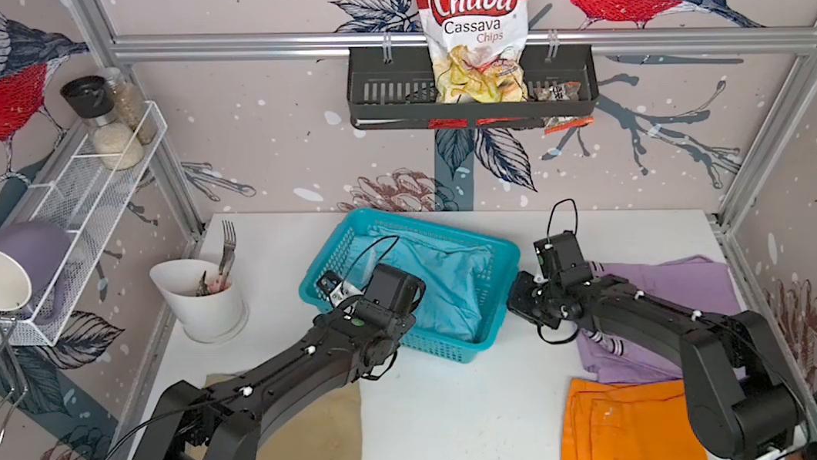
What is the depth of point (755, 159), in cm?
112.7
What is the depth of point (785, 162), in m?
1.098
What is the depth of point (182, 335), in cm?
103.8
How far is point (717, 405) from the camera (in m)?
0.537
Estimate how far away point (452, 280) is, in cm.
103.4
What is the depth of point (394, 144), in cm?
115.2
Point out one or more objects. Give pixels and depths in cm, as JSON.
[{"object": "metal utensils in cup", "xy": [220, 281], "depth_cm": 102.0}]
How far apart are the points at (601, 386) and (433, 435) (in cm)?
29.8
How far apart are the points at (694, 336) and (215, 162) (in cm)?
99.0
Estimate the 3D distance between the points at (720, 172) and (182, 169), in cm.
114.9
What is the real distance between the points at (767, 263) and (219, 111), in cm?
113.7
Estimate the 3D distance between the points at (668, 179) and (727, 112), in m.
0.176
